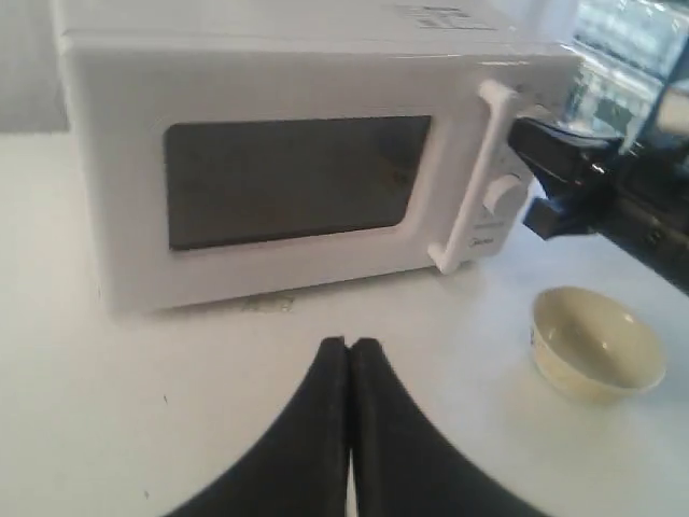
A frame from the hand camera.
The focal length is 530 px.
Input: Pixel 52,418 further away than pixel 615,207?
Output: yes
Input: Find the bowl. Give the pixel, then the depth in centimetres.
Output: 598,343, 52.1 cm
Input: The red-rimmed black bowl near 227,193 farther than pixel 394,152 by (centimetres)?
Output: This photo doesn't show any red-rimmed black bowl.
